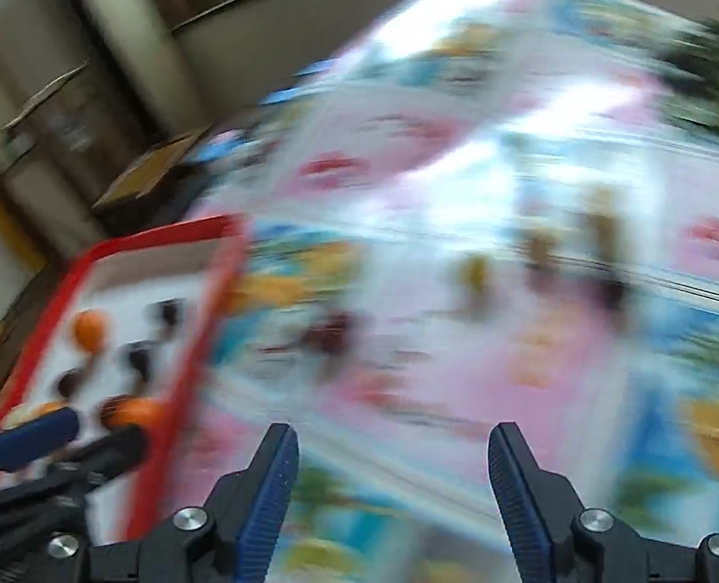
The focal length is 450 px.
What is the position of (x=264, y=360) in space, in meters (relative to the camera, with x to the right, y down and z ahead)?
(-0.058, 0.041, 0.266)

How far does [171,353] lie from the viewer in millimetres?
293

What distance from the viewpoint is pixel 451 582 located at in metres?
0.15

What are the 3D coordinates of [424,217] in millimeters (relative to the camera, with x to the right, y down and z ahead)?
(43, -51, 302)

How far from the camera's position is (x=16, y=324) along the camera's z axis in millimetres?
1479

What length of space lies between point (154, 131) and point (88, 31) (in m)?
0.57

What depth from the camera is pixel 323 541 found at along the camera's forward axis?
0.588ft

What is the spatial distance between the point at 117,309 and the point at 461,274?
0.29 m

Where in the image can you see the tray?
(207,309)

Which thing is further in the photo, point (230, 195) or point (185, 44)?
point (185, 44)

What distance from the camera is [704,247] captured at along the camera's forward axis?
0.20 m

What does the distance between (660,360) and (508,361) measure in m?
0.08

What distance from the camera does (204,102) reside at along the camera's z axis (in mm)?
1888

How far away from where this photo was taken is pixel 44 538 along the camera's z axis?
87 millimetres

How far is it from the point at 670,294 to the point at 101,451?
27.2cm

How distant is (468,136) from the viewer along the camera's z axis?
1.135 ft

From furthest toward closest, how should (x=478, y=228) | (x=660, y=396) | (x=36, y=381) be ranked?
(x=36, y=381), (x=478, y=228), (x=660, y=396)

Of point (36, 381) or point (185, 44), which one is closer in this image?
point (36, 381)
